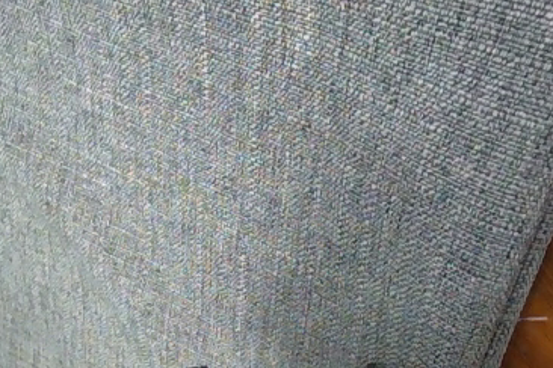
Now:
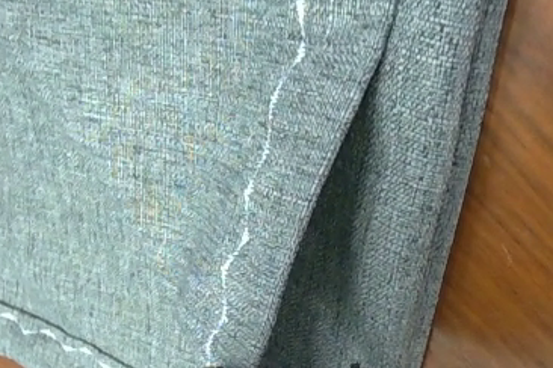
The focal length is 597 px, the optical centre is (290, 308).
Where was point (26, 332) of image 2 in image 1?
out of view
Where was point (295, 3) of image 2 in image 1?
moved
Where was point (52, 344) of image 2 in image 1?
out of view
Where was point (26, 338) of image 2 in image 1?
out of view
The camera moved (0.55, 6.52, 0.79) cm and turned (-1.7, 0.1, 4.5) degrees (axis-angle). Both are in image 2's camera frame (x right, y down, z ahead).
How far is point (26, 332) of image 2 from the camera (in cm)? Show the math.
In image 1: out of view, so can't triangulate
Depth ≈ 25.8 cm
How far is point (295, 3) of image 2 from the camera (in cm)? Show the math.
In image 1: it moved, so can't triangulate
Depth ≈ 13.4 cm
